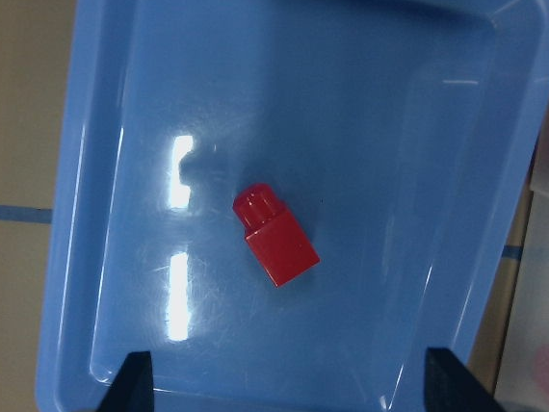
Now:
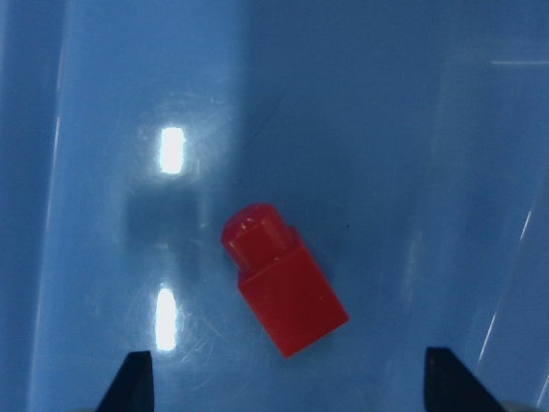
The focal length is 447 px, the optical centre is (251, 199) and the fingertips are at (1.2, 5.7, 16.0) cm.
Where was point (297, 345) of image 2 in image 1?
[285, 277]
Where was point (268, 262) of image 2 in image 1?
[264, 222]
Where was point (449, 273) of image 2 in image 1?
[396, 236]
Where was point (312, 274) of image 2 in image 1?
[294, 230]
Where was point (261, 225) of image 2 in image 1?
[260, 197]
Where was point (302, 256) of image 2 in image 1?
[288, 218]
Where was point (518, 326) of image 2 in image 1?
[447, 273]
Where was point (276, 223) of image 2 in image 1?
[270, 196]
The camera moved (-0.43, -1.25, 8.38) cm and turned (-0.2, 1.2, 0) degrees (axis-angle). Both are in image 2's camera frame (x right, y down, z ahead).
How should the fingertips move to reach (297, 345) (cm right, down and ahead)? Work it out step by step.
Same point in image 1: (285, 277)
Lens distortion: small
Corrected for the turn = (285, 277) rotated by (0.2, -1.2, 0) degrees = (276, 275)
Parallax in y = 275 − 345 = -70 px
Pixels from centre = 275 − 199 = 76 px
Depth = (focal length × move down − pixels from centre × move ahead) / parallax = (447 × (-1.25) − 76 × 8.38) / (-70) = (-558.75 − 636.88) / (-70) = -1195.63 / (-70) = 17.1 cm
Right of the camera = (x − centre x) × depth / focal length = (297 − 251) × 17.1 / 447 = 1.8 cm
Down from the camera = (y − centre y) × depth / focal length = (345 − 199) × 17.1 / 447 = 5.6 cm
Offset = (right, down, depth) − fingertips = (1.8, 5.6, 17.1) − (1.2, 5.7, 16.0) = (0.6, -0.1, 1.1) cm
Would closing now pinch that exact spot? maybe
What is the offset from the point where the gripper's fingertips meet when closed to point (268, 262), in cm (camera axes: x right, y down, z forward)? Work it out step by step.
Same point in image 1: (264, 222)
Lens distortion: small
Corrected for the turn = (264, 222) rotated by (0.2, -1.2, 0) degrees = (255, 220)
Parallax in y = 220 − 262 = -42 px
Pixels from centre = 220 − 199 = 21 px
Depth = (focal length × move down − pixels from centre × move ahead) / parallax = (447 × (-1.25) − 21 × 8.38) / (-42) = (-558.75 − 175.98) / (-42) = -734.73 / (-42) = 17.5 cm
Right of the camera = (x − centre x) × depth / focal length = (268 − 251) × 17.5 / 447 = 0.7 cm
Down from the camera = (y − centre y) × depth / focal length = (262 − 199) × 17.5 / 447 = 2.5 cm
Offset = (right, down, depth) − fingertips = (0.7, 2.5, 17.5) − (1.2, 5.7, 16.0) = (-0.5, -3.2, 1.5) cm
Would closing now pinch that exact spot? no
